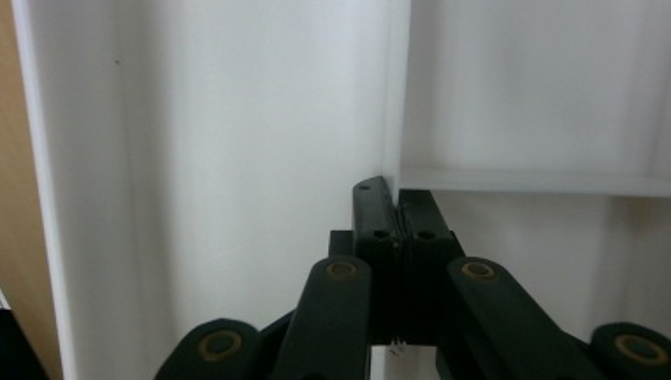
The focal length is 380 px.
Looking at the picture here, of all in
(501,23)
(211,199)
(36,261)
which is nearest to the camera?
(501,23)

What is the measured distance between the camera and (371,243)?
0.084 meters

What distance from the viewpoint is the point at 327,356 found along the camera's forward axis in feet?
0.179

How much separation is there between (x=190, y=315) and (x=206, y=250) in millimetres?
38

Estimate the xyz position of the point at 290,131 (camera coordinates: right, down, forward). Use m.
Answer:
(-0.022, -0.029, 0.187)

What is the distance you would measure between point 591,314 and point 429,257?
0.505 feet

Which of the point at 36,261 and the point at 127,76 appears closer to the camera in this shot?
the point at 127,76

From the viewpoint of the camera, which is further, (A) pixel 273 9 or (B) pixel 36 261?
(B) pixel 36 261

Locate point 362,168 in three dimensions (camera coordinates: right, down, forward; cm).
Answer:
(1.3, -1.1, 18.5)

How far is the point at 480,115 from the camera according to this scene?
0.178m

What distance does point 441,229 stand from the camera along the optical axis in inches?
3.41

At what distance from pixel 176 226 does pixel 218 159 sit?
42 millimetres

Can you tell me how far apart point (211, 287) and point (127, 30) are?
0.435ft

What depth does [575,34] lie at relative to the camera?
0.168 metres

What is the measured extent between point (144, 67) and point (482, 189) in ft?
0.554

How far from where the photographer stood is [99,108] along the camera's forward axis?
0.562 ft

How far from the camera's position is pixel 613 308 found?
0.596 ft

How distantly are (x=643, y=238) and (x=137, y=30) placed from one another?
261 mm

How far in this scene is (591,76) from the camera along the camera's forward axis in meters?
0.171

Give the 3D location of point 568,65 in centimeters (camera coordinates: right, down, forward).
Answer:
(10.7, -5.7, 17.1)

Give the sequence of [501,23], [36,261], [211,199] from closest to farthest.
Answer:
1. [501,23]
2. [211,199]
3. [36,261]

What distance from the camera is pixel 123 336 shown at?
18.7cm
